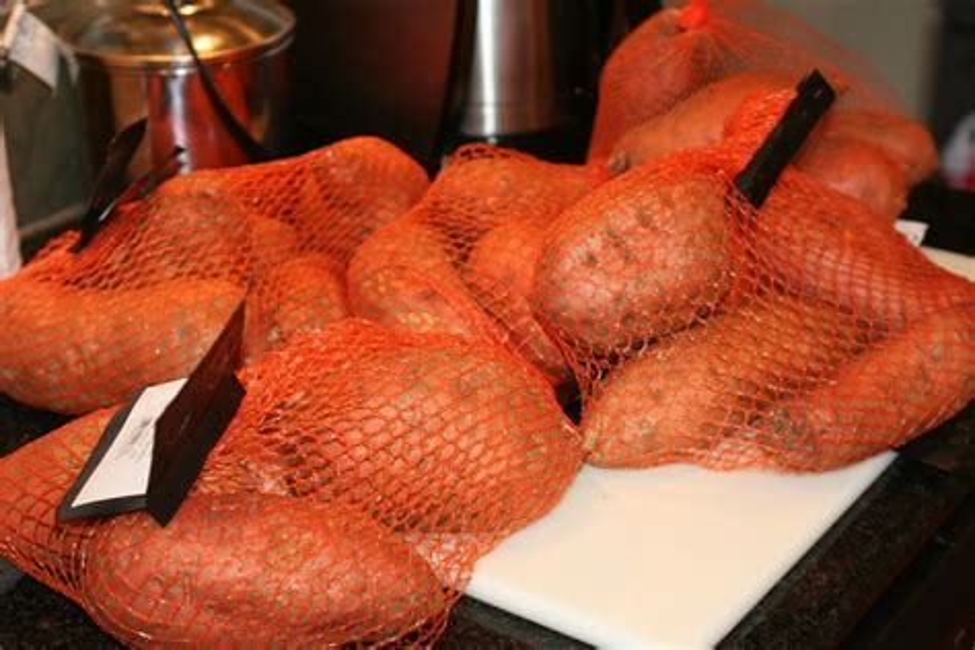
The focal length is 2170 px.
Query: is the camera less than 63 in away from the potato at pixel (x=400, y=432)
Write 1 for yes and 0 for no.
Result: 1
Query: For the spot at pixel (x=237, y=145) and the spot at pixel (x=776, y=219), how much farther from the camera is the first? Use inches. Number only.
Result: 8.9
Query: How much distance separates the camera from the spot at pixel (x=624, y=254)? Use inches. Number only.
Result: 39.1
